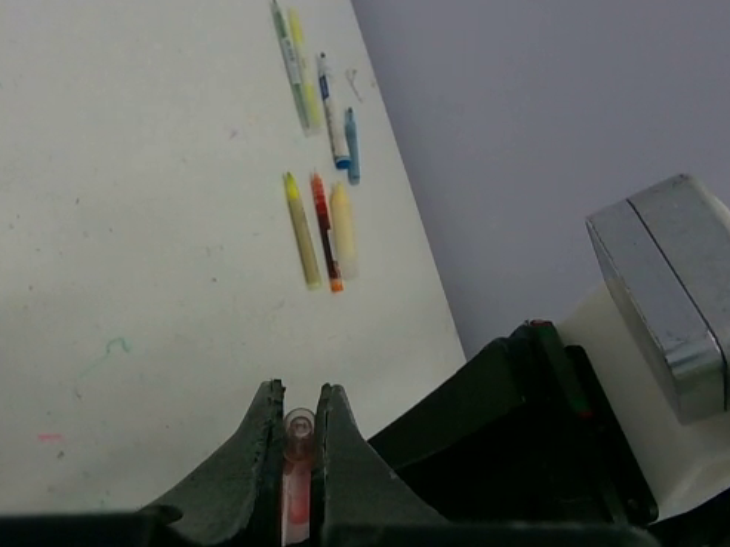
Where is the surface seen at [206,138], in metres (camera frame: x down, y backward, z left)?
(-0.100, -0.428, 0.118)

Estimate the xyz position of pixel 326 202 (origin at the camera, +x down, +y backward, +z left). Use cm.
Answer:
(-6.9, -56.8, 3.8)

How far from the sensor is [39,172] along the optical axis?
0.29 m

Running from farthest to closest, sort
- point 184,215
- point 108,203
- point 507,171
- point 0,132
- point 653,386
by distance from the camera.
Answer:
1. point 507,171
2. point 184,215
3. point 108,203
4. point 0,132
5. point 653,386

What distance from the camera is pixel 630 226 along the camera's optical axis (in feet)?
0.39

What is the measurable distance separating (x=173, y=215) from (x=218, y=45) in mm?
183

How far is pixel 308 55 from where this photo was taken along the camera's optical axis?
24.60 inches

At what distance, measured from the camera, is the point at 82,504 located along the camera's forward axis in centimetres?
26.3

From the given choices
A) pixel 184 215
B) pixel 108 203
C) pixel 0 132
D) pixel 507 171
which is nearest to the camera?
pixel 0 132

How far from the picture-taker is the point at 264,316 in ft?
1.41

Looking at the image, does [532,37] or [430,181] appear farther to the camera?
[430,181]

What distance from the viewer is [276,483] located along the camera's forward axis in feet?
0.28

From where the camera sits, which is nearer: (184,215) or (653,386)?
(653,386)

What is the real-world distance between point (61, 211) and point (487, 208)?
2.034ft

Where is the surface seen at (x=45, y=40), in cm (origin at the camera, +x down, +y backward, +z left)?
(-13.1, -32.1, 18.0)

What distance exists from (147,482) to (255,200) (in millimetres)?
236

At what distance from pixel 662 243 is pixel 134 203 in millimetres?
307

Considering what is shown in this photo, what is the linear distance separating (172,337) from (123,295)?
0.04 m

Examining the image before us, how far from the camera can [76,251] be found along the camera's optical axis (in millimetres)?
301

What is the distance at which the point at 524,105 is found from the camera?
0.78 metres

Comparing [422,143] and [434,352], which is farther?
[422,143]

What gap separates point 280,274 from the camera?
46.6 centimetres

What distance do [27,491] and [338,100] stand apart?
1.706ft
